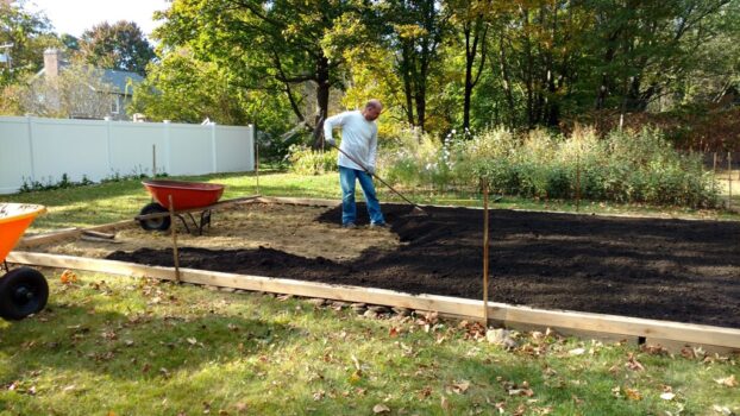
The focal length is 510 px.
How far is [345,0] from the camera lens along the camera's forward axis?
18078mm

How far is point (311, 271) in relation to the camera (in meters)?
4.43

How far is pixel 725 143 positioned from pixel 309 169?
13736 millimetres

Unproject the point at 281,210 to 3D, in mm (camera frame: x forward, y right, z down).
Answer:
(8117, -1412, 47)

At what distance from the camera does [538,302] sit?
11.9 feet

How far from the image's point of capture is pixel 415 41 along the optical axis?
18.2 meters

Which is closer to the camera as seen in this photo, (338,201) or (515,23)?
(338,201)

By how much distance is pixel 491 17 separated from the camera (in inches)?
669

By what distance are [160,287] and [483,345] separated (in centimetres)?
273

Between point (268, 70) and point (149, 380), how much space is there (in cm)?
1977

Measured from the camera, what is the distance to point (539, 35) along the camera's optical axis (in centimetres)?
1833

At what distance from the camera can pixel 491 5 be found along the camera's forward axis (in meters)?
15.9

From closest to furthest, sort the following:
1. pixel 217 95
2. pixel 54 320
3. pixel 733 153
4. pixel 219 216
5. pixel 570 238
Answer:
pixel 54 320
pixel 570 238
pixel 219 216
pixel 733 153
pixel 217 95

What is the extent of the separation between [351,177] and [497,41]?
16.9 meters

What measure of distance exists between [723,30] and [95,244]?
22.2 m

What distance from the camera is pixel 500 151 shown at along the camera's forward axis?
1084cm

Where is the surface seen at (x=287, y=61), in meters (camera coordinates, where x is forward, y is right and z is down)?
(21.05, -3.42, -6.07)

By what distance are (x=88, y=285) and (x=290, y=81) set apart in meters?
17.6

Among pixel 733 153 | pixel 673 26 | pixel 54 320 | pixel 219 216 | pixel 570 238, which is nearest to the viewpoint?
pixel 54 320

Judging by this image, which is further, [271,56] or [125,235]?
[271,56]

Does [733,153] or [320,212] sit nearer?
[320,212]

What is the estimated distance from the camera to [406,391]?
267 centimetres

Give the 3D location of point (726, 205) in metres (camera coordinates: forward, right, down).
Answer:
(8.74, 6.11, -0.05)
